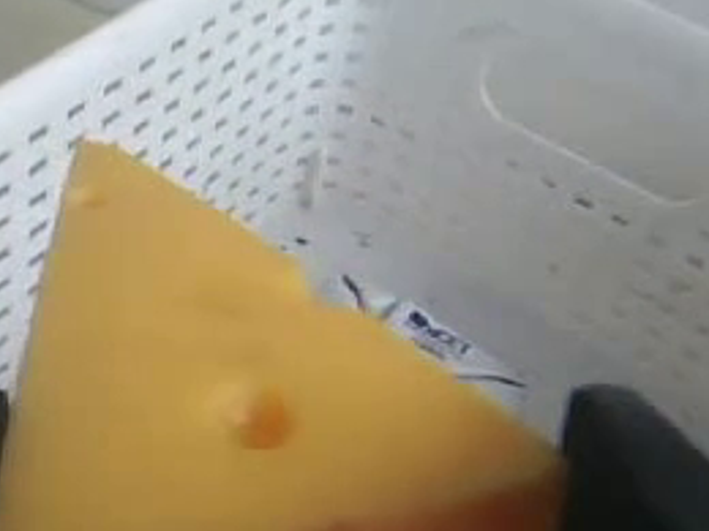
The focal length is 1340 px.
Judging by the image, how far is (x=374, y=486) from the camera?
4.17 inches

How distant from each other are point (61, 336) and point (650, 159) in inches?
7.95

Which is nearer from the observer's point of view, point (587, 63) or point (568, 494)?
point (568, 494)

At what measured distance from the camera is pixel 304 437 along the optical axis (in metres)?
0.109

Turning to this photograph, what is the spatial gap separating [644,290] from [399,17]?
3.26 inches

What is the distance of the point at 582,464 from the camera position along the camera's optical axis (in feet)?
0.368

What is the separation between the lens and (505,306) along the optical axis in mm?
332

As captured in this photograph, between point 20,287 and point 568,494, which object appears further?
point 20,287

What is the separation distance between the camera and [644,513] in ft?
0.325

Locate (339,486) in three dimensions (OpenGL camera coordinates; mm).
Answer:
(-1, -17, -105)

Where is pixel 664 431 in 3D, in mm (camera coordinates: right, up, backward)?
(24, -13, -110)

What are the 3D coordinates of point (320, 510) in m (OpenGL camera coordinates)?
(-0.003, -0.018, -0.103)

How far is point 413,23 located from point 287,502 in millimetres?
219

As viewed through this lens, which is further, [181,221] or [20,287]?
[20,287]

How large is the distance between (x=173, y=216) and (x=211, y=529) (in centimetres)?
4.1

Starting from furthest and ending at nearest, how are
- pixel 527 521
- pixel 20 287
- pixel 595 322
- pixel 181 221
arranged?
1. pixel 595 322
2. pixel 20 287
3. pixel 181 221
4. pixel 527 521

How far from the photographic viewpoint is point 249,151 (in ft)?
1.024

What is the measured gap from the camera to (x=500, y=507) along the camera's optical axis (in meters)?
0.108

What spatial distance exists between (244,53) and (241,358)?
17.8cm

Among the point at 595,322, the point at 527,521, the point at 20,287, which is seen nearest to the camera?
the point at 527,521

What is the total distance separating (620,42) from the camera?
0.938 feet

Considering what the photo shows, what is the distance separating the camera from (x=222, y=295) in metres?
0.124

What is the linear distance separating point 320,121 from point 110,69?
3.67 inches
